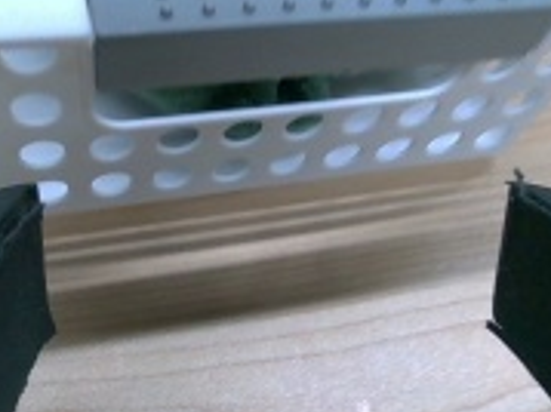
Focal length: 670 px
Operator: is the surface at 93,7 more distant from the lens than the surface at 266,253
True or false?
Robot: False
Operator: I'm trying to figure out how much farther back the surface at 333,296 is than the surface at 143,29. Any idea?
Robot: 0.068 m, approximately.
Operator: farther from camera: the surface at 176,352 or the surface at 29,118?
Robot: The surface at 176,352, by depth.
